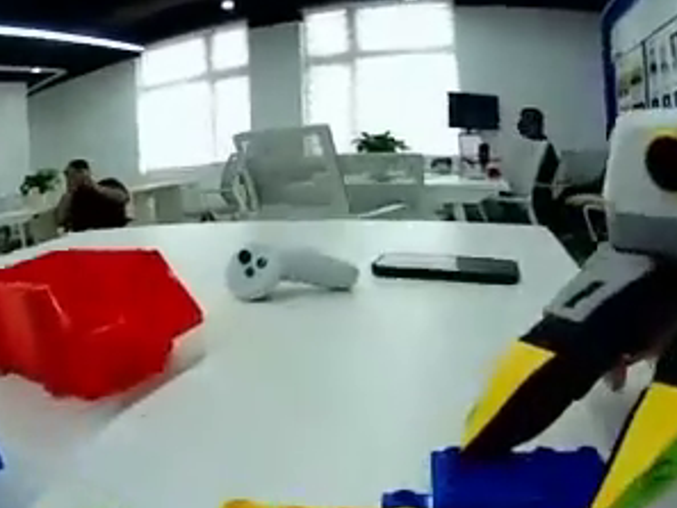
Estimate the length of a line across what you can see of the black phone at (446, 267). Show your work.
Physical size ≈ 16.5 cm
Edge pixels: (372, 263), (518, 272)
Size in pixels = √((518 − 372)² + (272 − 263)²) = 146 px
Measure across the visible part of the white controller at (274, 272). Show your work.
Physical size ≈ 13.0 cm
Edge pixels: (226, 272), (356, 272)
Size in pixels = 356 − 226 = 130 px
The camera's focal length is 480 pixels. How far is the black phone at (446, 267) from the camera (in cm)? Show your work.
Depth = focal length × physical size / size in pixels = 480 × 16.5 / 146 = 54.2 cm
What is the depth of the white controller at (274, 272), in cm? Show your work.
Depth = focal length × physical size / size in pixels = 480 × 13.0 / 130 = 48.0 cm
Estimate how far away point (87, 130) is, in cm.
519.5
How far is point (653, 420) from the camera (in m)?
0.110
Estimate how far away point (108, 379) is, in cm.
28.6
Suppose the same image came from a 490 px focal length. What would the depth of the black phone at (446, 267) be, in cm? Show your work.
Depth = focal length × physical size / size in pixels = 490 × 16.5 / 146 = 55.4 cm
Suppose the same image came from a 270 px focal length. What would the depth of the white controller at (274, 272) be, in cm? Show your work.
Depth = focal length × physical size / size in pixels = 270 × 13.0 / 130 = 27.0 cm
